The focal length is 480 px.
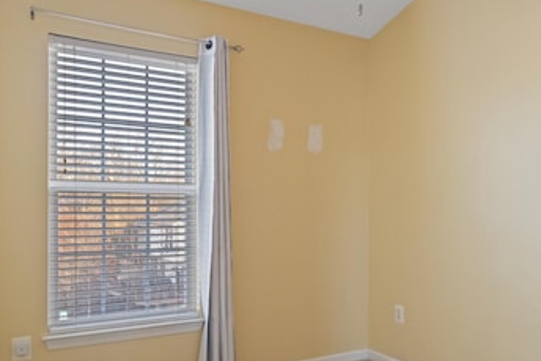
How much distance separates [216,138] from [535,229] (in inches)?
74.2

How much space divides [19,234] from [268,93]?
1.74m

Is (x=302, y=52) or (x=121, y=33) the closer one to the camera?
(x=121, y=33)

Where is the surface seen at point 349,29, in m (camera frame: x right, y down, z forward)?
(0.59, -1.09, 3.65)

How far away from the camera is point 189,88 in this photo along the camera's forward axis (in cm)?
314

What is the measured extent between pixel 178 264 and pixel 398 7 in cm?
231

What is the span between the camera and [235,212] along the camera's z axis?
3172mm

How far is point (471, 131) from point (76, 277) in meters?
2.46

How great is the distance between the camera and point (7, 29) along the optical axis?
2675 mm

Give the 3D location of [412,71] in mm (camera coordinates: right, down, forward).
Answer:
(983, -736, 3365)

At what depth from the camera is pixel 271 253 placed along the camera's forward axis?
3282 mm

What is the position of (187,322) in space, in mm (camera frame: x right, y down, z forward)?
(-511, 893, 2951)

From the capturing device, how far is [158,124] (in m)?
3.03

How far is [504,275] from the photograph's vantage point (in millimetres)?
2605

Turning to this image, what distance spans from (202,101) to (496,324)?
2.21 m

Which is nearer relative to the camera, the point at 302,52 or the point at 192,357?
the point at 192,357

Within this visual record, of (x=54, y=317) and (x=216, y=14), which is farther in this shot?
(x=216, y=14)

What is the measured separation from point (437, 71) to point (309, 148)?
0.99 meters

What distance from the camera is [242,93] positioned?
326cm

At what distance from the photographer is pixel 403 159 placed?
3.39m

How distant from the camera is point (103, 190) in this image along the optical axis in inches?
111
